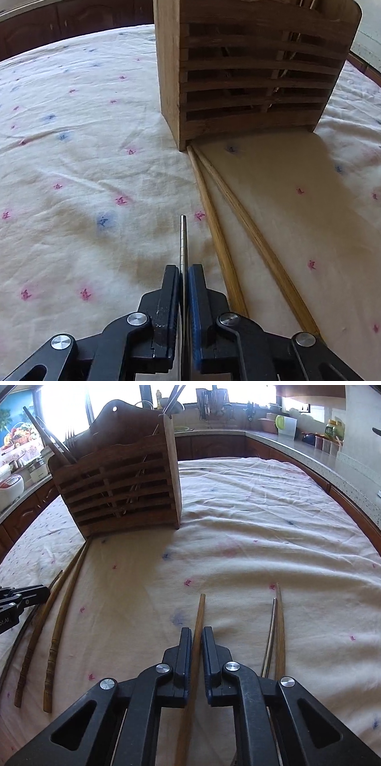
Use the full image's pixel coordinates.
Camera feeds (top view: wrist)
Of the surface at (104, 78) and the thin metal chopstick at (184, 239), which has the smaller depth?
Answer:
the thin metal chopstick at (184, 239)
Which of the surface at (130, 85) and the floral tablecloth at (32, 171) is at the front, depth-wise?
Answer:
the floral tablecloth at (32, 171)
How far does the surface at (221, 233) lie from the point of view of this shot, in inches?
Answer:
5.5 inches
